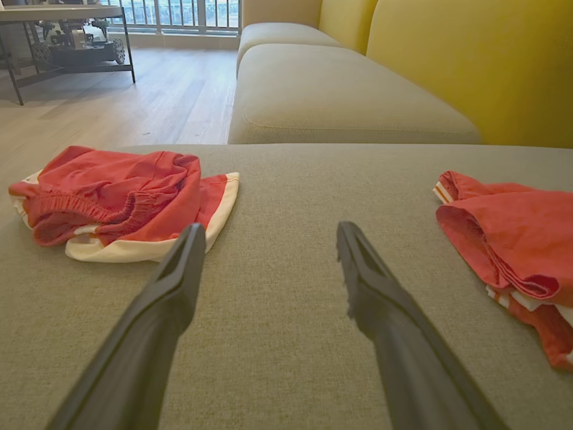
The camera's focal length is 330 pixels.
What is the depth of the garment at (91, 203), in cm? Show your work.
True size ~ 20.3 cm
Edge pixels: (11, 199), (230, 212)
Apparent size = sqrt((230 - 11)**2 + (212 - 199)**2) = 219 px
Distance = focal length * true size / apparent size = 330 * 20.3 / 219 = 30.6 cm
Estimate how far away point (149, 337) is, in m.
0.068
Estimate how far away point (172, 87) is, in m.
2.204
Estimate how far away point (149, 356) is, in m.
0.066
